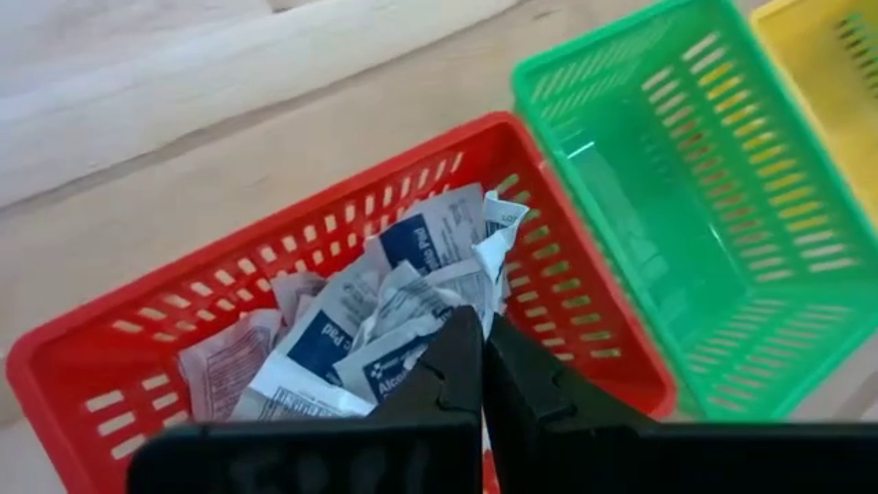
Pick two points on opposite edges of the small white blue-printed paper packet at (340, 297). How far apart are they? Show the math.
Real span: about 4.0 cm
Endpoints: (305, 366), (362, 256)
Span in the image = sqrt((362 - 305)^2 + (366 - 256)^2) = 124 px
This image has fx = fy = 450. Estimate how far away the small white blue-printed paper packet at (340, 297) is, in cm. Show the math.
Distance from the camera = focal length * real span / span in the image = 450 * 4.0 / 124 = 14.5 cm
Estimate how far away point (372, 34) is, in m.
0.203
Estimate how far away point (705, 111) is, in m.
0.205
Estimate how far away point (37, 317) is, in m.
0.153
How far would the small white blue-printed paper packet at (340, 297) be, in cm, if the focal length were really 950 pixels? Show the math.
Distance from the camera = focal length * real span / span in the image = 950 * 4.0 / 124 = 30.6 cm
